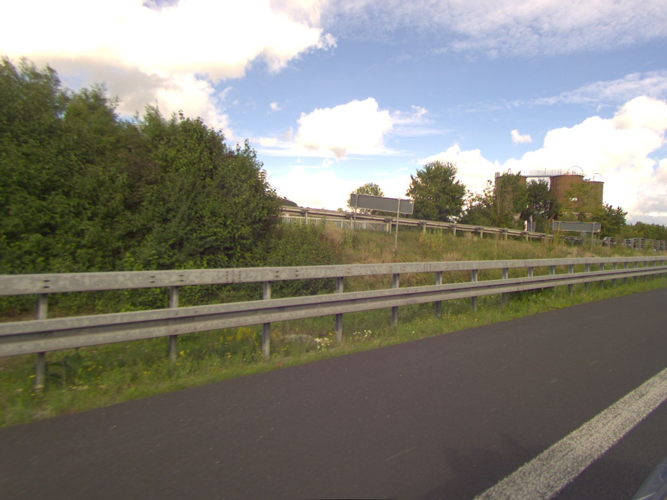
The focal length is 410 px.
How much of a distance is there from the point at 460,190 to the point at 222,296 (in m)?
36.1

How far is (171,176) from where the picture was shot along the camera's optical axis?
9.04m

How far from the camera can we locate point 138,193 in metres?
8.60

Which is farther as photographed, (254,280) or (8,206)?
(8,206)

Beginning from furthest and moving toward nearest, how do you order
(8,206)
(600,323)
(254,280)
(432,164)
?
(432,164) → (600,323) → (8,206) → (254,280)

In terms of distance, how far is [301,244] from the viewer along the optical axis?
39.9 ft

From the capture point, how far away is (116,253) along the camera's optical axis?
8156 millimetres

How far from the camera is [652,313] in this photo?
29.9ft

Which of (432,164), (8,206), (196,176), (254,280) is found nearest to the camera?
(254,280)

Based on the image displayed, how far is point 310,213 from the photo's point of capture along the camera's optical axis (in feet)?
52.0

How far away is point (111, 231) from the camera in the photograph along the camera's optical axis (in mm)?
7953

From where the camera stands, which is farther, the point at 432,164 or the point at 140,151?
the point at 432,164

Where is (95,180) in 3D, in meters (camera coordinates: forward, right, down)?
(7.57, -4.24, -1.19)

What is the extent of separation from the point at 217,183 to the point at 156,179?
128cm

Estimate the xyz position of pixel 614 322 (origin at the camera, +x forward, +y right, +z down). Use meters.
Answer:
(7.95, 5.56, 1.39)

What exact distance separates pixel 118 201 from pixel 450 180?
1471 inches

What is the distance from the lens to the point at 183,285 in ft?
17.4

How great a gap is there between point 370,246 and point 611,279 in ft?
34.2

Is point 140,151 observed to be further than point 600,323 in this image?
Yes

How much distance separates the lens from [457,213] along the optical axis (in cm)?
4148

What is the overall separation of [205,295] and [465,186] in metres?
37.5

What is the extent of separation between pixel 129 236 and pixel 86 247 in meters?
0.94

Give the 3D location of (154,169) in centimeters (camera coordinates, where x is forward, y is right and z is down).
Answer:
(866, -367, -159)
